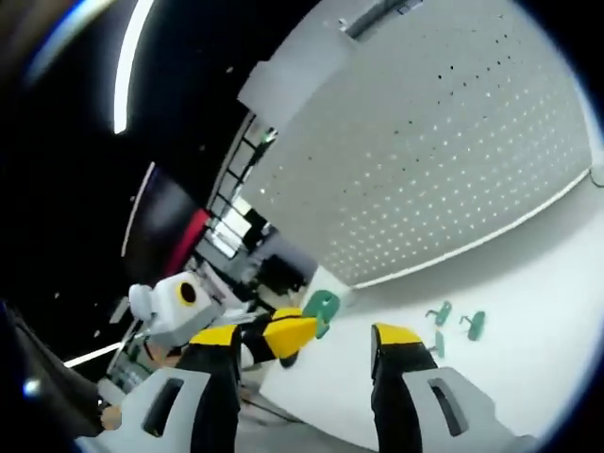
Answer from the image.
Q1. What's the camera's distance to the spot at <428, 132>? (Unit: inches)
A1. 8.0

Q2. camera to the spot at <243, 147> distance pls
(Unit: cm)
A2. 384.4

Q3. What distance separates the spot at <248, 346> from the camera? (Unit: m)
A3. 0.135

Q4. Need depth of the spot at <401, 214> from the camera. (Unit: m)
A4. 0.306

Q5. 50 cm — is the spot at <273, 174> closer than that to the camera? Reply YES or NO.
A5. YES

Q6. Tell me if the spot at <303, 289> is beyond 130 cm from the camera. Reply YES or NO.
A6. YES

